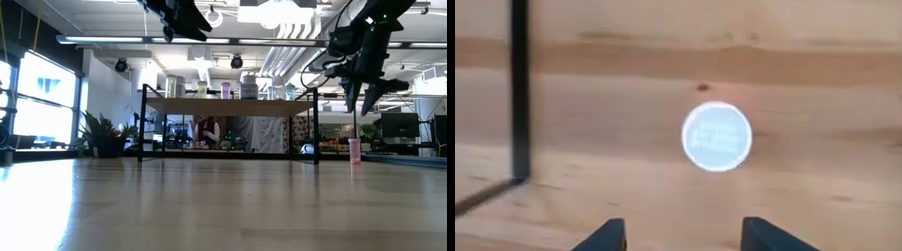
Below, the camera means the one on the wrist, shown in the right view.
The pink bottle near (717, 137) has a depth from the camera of 168 millimeters.
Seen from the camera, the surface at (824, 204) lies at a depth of 232 millimeters.
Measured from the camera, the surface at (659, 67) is 237 millimeters away.
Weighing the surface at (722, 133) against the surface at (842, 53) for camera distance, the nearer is the surface at (722, 133).
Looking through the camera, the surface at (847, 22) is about 221 millimeters away.
